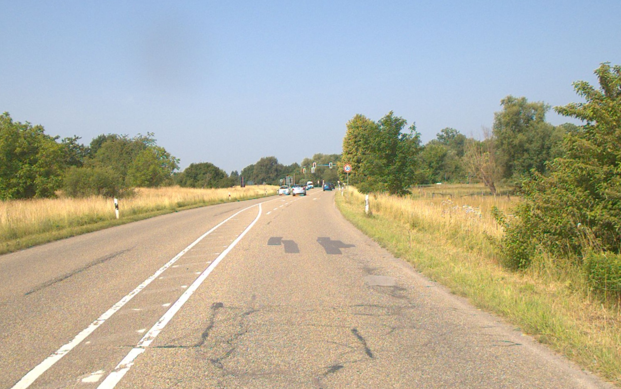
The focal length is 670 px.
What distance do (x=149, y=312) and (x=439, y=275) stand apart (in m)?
5.23

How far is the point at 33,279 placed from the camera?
10.6 metres

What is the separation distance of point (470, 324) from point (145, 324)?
12.0 feet

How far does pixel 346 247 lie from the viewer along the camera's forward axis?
1688 cm

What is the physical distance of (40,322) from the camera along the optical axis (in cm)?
742

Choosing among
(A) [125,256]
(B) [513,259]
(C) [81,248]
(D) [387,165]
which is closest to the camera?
(B) [513,259]

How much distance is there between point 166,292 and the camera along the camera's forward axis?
9643 mm

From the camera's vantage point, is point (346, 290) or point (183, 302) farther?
point (346, 290)

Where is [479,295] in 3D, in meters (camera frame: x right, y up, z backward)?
(2.29, -1.31, -9.24)

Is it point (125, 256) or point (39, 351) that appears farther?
point (125, 256)

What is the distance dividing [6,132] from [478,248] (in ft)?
150

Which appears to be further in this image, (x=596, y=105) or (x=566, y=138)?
(x=596, y=105)

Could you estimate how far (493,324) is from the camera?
769 cm

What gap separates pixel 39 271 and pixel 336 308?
5.98 metres

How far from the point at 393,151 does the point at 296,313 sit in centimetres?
4140

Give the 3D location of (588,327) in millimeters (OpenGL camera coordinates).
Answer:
(2847, -1292, -7019)

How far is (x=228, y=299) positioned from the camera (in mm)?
9114

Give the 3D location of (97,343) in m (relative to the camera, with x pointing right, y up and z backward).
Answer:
(-2.07, -1.38, -6.48)

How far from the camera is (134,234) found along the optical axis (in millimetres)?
21059

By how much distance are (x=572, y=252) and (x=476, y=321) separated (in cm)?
339

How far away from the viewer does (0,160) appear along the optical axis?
50.1 metres

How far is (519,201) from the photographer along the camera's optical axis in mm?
14315

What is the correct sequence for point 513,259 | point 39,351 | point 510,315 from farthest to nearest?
point 513,259
point 510,315
point 39,351
